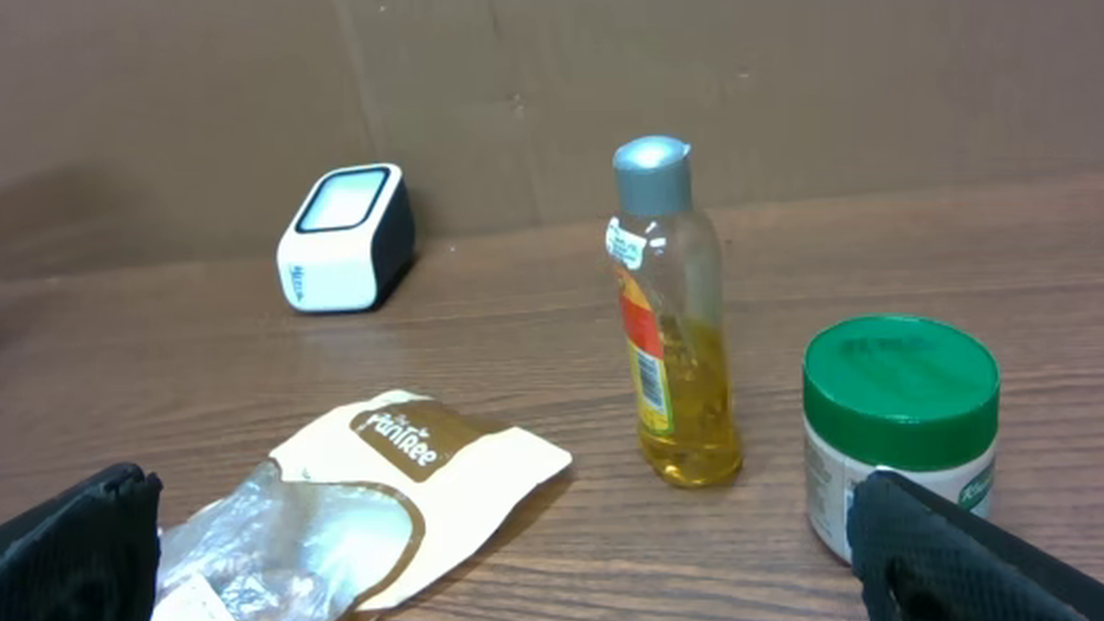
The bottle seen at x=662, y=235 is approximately 4.3 cm in width.
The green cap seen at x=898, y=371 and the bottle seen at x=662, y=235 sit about 10.1 cm from each other.
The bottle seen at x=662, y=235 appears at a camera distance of 28.6 cm.
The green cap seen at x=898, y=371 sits 25.3 cm from the camera.
